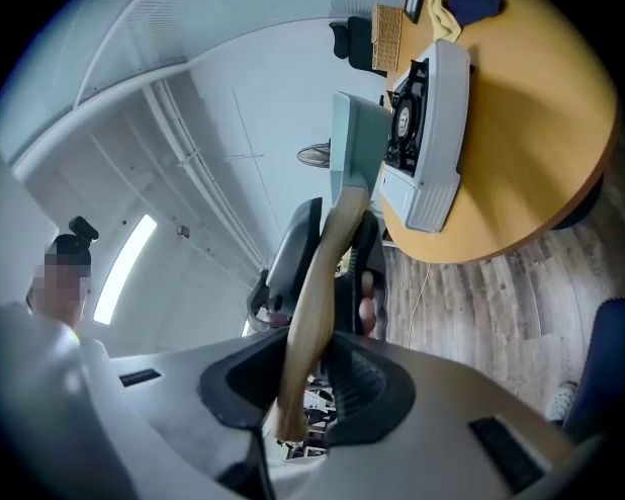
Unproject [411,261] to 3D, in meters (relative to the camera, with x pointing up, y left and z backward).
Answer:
(-0.139, -1.193, -1.661)

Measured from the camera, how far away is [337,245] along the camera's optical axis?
0.317 feet

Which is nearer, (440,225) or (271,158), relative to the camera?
(440,225)

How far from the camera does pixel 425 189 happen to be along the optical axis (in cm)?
20.8

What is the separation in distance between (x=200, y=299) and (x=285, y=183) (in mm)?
3024

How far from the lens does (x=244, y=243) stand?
3341 millimetres

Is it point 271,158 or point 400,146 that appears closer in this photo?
point 400,146

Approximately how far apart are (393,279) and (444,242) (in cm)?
217.2

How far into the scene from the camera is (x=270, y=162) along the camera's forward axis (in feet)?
6.47

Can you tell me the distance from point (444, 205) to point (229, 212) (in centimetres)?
288.9

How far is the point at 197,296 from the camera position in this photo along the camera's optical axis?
9.133 feet

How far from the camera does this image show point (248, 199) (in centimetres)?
270.5

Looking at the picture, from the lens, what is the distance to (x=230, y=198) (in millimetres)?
2756

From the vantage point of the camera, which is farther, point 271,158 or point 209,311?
point 209,311

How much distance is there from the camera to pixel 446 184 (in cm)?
19.3

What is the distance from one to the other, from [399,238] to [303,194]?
2146mm

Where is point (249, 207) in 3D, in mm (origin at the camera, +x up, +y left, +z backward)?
(851, 1275, -2892)
